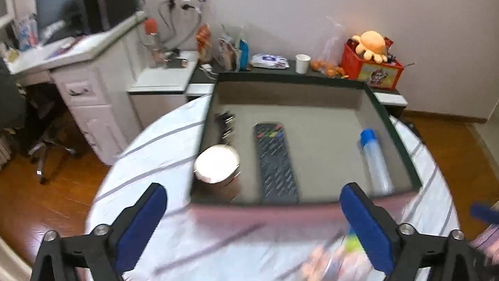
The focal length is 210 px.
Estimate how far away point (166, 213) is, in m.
0.226
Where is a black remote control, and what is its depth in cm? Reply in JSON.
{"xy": [278, 188], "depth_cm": 24.0}
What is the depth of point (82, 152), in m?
1.097
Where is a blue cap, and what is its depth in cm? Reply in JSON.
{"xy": [367, 136], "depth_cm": 30.0}
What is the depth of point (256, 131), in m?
0.311
